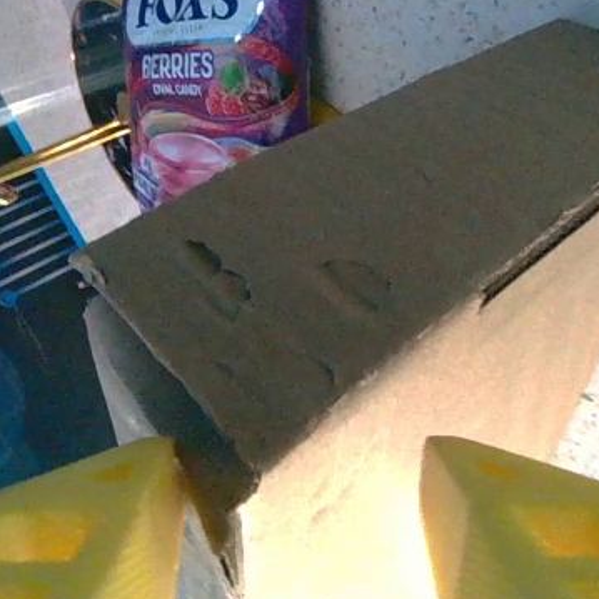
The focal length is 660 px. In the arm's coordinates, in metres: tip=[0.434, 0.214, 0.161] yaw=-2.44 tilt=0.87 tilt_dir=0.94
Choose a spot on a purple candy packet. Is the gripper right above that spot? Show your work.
Purple candy packet: at (212, 37)
Going straight down, the gripper lands at: (309, 465)
Error right in the image ≈ -0.183 m
Error up in the image ≈ -0.015 m (measured in the arm's xy plane; from this camera angle, the point appears above the landing spot)
Image right, in the arm's axes = (cos(yaw), sin(yaw)) = (cos(-2.44), sin(-2.44)) = (-0.764, -0.645)
Image up, in the arm's axes = (-sin(yaw), cos(yaw)) = (0.645, -0.764)
Move = error right × image right + error up × image up = -0.183 × (-0.764, -0.645) + (-0.015) × (0.645, -0.764) = (0.130, 0.129) m
Target = tip + move = (0.434, 0.214) + (0.130, 0.129) = (0.564, 0.343) m
Length of the move = √(0.130² + 0.129²) = 0.183 m
Lined up (within 0.02 m)? 0.183 ≥ 0.02, so no
